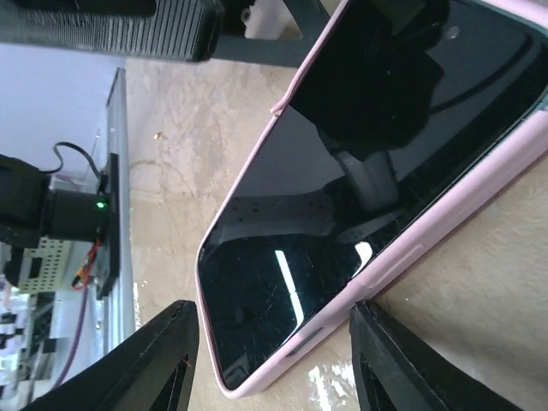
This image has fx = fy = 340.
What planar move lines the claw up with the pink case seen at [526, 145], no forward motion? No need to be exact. right by 5 cm, then up by 5 cm
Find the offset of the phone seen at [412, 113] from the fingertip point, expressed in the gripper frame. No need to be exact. right by 3 cm, then up by 6 cm, then forward by 1 cm
